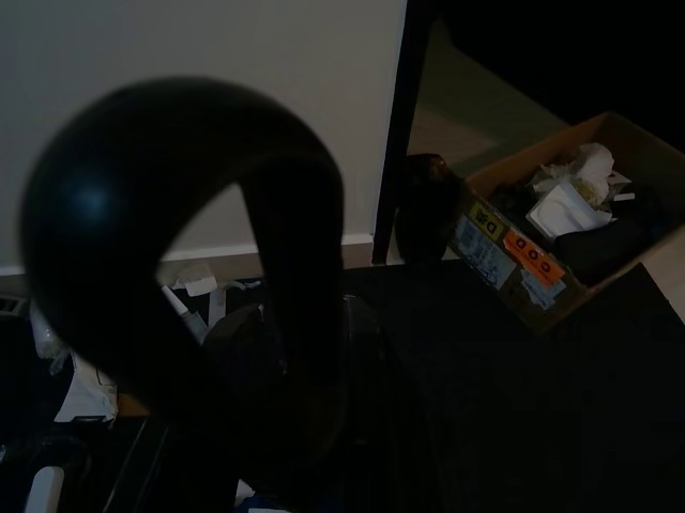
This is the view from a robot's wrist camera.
Looking at this photo, what's the depth of the spot at pixel (238,316)? Tell me briefly. 3.7 in or so.
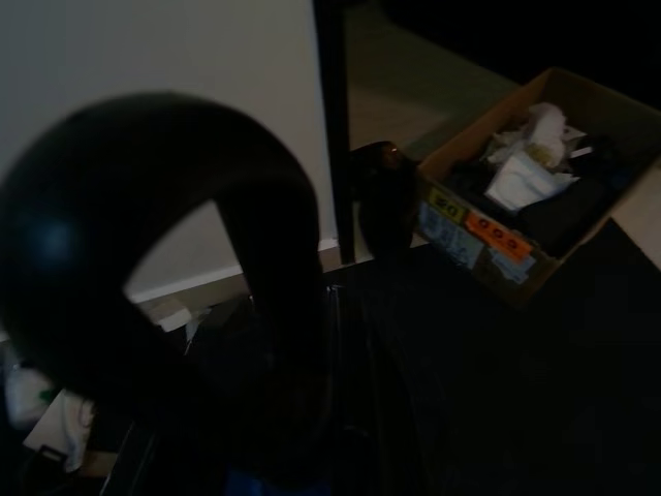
Looking at this photo, what's the depth of the spot at pixel (508,235)? Tell me briefly. 25.2 in or so.
